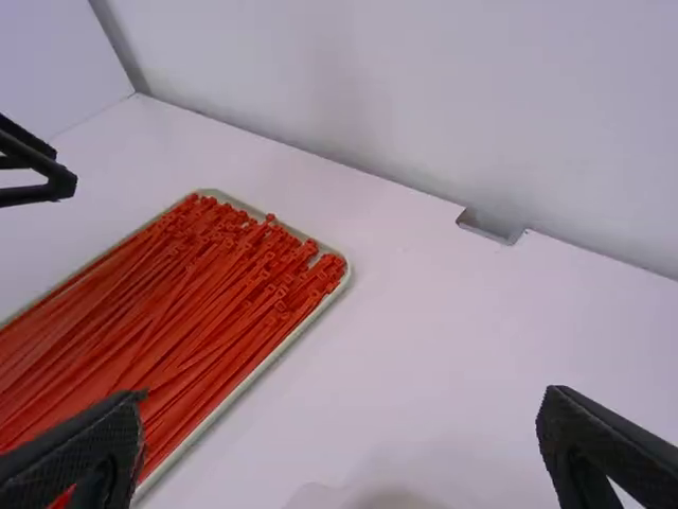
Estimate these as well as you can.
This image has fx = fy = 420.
3D distance between pixel column 484, row 299 and pixel column 629, row 35	22.0 cm
pixel column 354, row 400 → pixel column 653, row 76 length	31.9 cm
pixel column 484, row 299 observed depth	36.9 cm
depth of pixel column 227, row 247	43.0 cm
camera depth of pixel column 629, row 35	28.5 cm
closest to lens, pixel column 299, row 240 or pixel column 354, row 400	pixel column 354, row 400
pixel column 653, row 76 camera depth	29.1 cm
